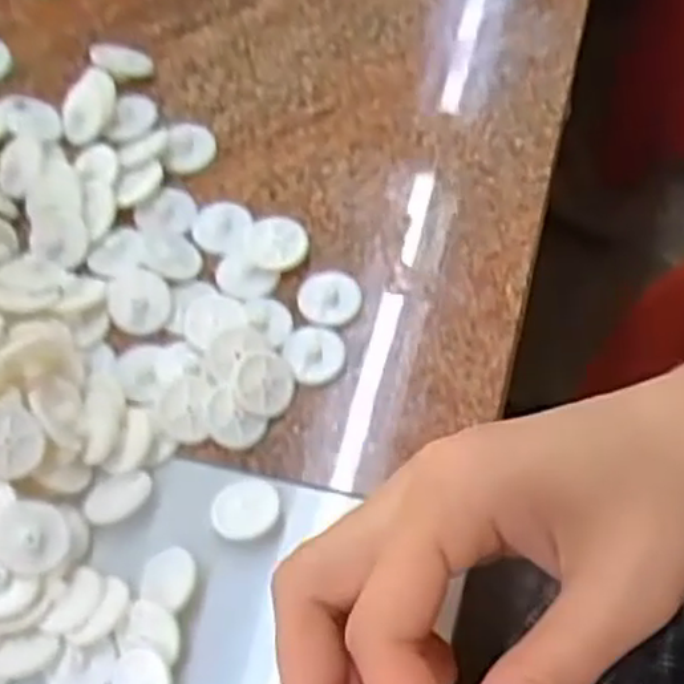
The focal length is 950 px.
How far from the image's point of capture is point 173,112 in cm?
39.4

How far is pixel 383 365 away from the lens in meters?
0.329

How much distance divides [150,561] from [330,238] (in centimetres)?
13.6

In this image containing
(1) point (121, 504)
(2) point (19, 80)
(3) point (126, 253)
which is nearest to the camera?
(1) point (121, 504)

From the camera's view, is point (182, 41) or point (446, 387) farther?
point (182, 41)

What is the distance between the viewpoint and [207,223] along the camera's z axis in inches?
14.11

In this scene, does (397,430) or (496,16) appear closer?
(397,430)

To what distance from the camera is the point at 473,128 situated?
37.8 centimetres

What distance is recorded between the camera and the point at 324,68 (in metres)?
0.398

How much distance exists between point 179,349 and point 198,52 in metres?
0.140

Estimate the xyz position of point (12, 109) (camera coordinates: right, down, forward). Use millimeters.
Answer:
(-121, -84, 381)

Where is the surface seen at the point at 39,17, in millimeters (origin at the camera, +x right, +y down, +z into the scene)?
(-121, -128, 419)

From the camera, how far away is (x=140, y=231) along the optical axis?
35.6cm

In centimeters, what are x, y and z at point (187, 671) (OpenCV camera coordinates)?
(-4.6, 9.9, 27.9)

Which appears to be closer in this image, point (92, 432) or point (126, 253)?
point (92, 432)

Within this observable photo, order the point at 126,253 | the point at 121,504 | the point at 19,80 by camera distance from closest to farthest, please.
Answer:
the point at 121,504 → the point at 126,253 → the point at 19,80

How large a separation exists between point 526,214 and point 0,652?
23.2 cm

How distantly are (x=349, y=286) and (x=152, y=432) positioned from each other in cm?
8.6

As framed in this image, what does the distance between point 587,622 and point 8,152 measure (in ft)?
0.902

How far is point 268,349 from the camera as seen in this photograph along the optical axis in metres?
0.325

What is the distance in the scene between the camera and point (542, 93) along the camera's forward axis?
0.385 meters

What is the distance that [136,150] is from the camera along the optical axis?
371 millimetres

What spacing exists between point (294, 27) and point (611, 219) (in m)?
0.885
